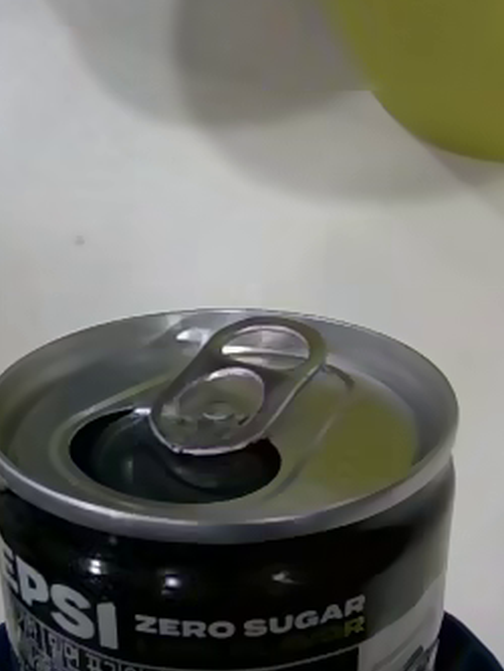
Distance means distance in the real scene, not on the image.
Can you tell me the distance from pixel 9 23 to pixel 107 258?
0.574 feet

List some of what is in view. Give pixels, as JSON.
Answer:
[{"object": "can", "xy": [222, 601]}]

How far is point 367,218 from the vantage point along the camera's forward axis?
0.335 metres

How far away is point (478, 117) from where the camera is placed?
0.975 feet

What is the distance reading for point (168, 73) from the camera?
39.6 cm

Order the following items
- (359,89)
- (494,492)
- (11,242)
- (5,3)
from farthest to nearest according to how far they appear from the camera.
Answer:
(5,3) > (11,242) > (359,89) > (494,492)

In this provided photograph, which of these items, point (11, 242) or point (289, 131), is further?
point (11, 242)

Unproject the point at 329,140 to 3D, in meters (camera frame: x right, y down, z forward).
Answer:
(0.034, -0.086, 0.353)

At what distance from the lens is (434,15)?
248 mm

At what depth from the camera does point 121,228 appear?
37.5cm

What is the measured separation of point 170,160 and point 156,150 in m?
0.010

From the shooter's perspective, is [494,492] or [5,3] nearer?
[494,492]

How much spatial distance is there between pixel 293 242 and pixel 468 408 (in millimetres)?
102

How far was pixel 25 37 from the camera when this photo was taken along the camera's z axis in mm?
439

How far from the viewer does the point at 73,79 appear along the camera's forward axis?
417mm

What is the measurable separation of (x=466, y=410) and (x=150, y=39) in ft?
0.815

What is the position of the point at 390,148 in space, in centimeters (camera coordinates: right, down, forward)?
(5.8, -8.0, 34.1)

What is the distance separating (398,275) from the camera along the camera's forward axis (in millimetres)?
323
